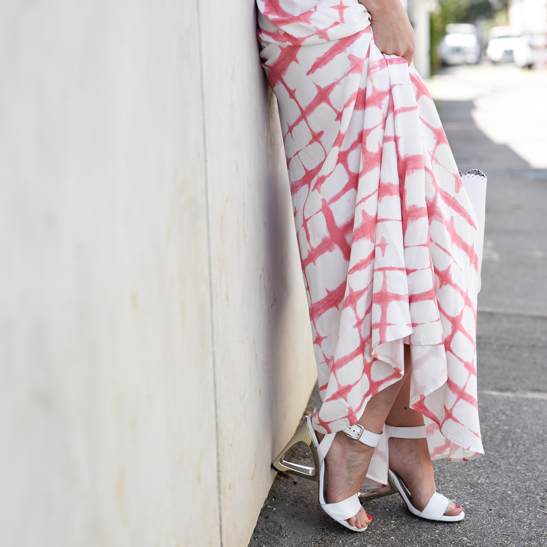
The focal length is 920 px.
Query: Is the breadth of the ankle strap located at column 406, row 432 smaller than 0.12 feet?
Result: yes
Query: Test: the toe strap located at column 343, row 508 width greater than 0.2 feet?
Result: no
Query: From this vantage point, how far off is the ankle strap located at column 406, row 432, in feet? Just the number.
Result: 5.7
